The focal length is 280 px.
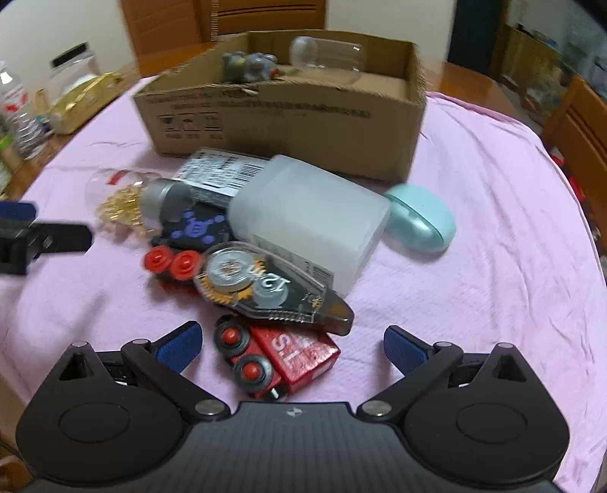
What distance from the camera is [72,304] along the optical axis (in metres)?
0.171

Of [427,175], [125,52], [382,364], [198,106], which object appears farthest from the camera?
[125,52]

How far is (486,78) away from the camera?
40.8 centimetres

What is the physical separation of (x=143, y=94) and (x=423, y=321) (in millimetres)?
283

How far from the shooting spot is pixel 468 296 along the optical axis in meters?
0.161

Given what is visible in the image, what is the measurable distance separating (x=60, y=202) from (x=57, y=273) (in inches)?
4.45

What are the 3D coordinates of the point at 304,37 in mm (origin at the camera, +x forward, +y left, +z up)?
(290, -14, 297)

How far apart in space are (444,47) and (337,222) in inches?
83.23

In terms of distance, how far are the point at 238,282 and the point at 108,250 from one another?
0.461 ft

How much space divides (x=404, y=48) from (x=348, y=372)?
0.393 meters

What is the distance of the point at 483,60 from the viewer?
2.223 metres

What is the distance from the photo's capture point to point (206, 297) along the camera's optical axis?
138mm

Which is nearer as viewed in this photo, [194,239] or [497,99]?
[194,239]

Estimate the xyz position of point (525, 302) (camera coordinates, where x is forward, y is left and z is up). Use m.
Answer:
(0.150, -0.166, -0.030)

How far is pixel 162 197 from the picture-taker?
16.9cm

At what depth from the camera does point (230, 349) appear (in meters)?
0.126

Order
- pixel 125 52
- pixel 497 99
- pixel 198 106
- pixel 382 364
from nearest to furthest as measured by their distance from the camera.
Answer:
pixel 382 364 → pixel 198 106 → pixel 497 99 → pixel 125 52

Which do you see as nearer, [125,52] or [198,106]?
[198,106]

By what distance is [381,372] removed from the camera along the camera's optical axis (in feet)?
0.466

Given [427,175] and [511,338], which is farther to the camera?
[427,175]

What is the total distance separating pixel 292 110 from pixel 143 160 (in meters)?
0.179

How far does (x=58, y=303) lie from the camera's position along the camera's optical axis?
0.172 m

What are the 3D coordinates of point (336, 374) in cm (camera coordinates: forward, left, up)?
(14.4, -2.3, -6.2)
